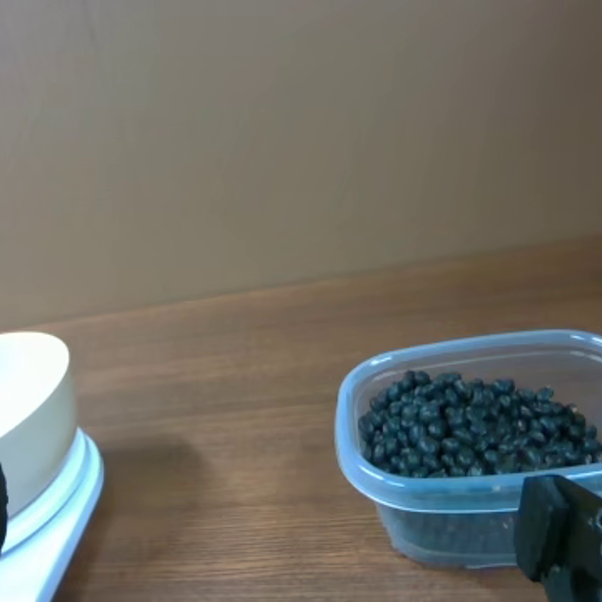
Operator: In the camera on the hand, the scale near (47, 525) is how much up or down from the gripper center line? Use centimeters. Use signs: + is up.
Robot: -18.8
Operator: What's the along-axis gap between the gripper tips and the scale near (47, 525)? Use centimeters.
Robot: 16.6
Operator: how far sideways is the scale near (47, 525) from the tool tip
Use centimeters. Count left as positive.
Robot: +13.5
